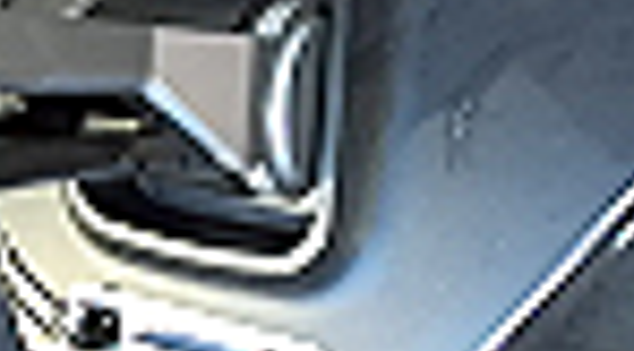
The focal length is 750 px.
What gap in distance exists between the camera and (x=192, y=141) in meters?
0.387

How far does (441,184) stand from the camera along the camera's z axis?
1.524ft

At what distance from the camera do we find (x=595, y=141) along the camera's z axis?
16.96 inches

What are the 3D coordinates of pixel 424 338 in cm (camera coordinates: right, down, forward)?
(6.3, 9.7, 46.7)

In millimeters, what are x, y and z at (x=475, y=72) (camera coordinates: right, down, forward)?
(93, -62, 457)

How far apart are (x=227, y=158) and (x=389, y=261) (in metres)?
0.134

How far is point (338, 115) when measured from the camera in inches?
17.98

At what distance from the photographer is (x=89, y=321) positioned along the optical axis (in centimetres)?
56.6

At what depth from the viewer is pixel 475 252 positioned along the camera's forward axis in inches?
17.95

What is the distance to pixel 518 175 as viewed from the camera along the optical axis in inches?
17.61

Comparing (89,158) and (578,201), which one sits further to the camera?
(578,201)

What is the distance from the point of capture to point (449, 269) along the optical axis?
462mm

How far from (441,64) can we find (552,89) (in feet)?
0.215

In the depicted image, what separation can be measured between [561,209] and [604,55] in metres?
0.088

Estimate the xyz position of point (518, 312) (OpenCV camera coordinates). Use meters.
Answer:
(0.113, 0.077, 0.446)

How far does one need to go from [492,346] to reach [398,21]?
0.668 ft

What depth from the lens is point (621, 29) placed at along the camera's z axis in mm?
426

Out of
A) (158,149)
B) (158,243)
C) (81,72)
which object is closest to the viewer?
(81,72)

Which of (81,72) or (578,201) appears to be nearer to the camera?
(81,72)

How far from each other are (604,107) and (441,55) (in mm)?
96

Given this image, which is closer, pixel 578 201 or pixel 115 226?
pixel 578 201

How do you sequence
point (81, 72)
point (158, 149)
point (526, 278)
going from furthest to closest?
point (526, 278), point (158, 149), point (81, 72)

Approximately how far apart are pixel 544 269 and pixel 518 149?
0.069m
